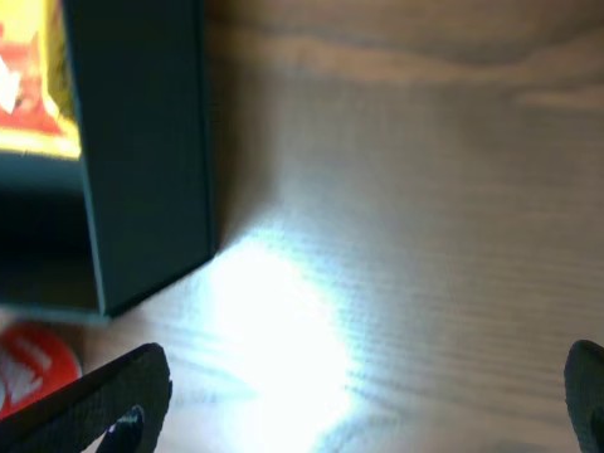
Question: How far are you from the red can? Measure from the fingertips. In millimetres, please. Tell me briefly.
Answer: The gap is 247 mm.

